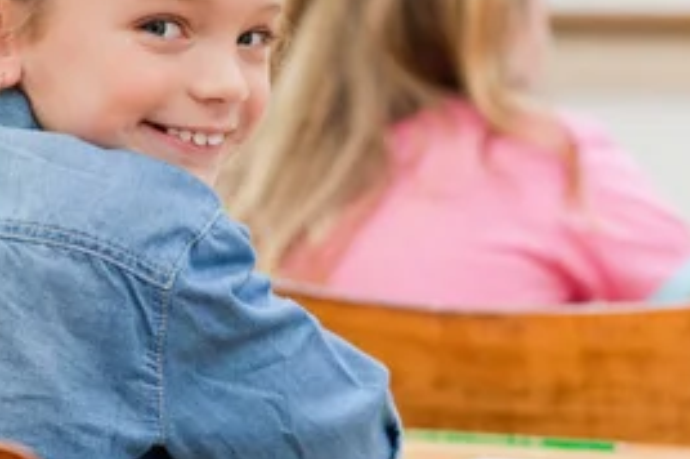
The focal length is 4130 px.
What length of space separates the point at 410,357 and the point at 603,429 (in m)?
0.16

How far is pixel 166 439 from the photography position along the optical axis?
7.55 ft

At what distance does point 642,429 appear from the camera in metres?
3.14

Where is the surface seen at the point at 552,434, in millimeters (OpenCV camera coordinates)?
(158, 156, 3138)

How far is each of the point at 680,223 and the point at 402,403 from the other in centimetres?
54

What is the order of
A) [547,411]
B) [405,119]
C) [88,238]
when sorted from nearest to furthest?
[88,238] < [547,411] < [405,119]

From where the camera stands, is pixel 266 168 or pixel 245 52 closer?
pixel 245 52

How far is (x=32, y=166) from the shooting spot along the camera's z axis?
7.47 ft

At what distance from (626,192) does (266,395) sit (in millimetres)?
1272

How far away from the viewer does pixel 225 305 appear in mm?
2285

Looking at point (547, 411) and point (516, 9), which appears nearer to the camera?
point (547, 411)

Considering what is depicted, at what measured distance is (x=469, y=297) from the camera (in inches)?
140

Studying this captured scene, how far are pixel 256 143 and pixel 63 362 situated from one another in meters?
1.52

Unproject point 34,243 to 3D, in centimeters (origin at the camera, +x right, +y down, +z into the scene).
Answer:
(-17, 1, 223)

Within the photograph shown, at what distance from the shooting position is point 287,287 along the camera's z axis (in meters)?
3.14

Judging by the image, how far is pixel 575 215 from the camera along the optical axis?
3.56 metres

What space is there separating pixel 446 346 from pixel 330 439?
743 mm

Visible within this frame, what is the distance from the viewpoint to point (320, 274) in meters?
3.61

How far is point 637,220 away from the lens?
358 centimetres

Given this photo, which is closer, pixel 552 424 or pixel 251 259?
pixel 251 259

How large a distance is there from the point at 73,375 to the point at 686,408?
0.98 meters

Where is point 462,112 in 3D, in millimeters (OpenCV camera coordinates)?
(104, -104, 3661)

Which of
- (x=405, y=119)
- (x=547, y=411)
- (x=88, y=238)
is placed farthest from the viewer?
(x=405, y=119)
